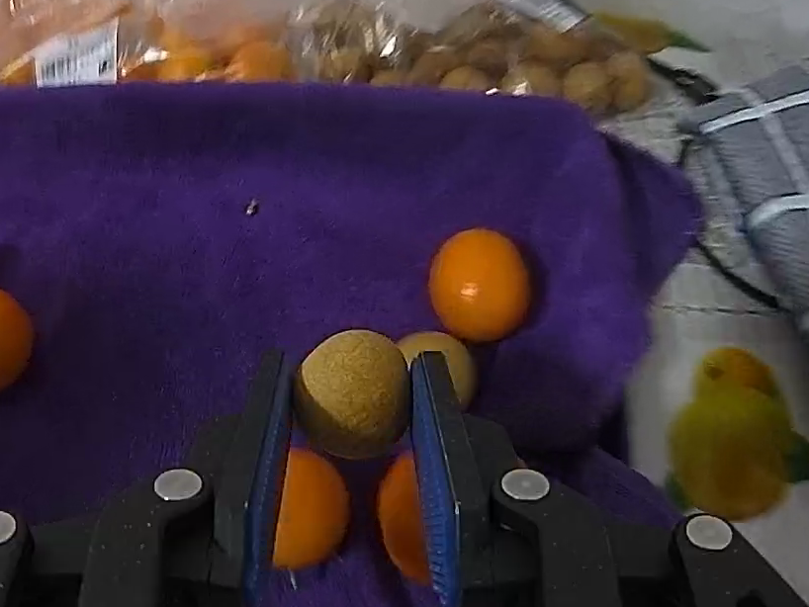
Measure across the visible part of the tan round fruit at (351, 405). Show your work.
Real span ≈ 2.5 cm
Edge pixels: (351, 330), (351, 458)
Apparent span = 458 - 330 = 128 px
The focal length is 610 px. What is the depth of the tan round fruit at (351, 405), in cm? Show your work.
Distance = focal length · real span / apparent span = 610 · 2.5 / 128 = 11.9 cm
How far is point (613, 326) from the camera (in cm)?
15.9
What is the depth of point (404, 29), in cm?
25.4
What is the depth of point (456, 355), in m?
0.168
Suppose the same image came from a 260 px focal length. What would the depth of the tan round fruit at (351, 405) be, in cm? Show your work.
Distance = focal length · real span / apparent span = 260 · 2.5 / 128 = 5.1 cm
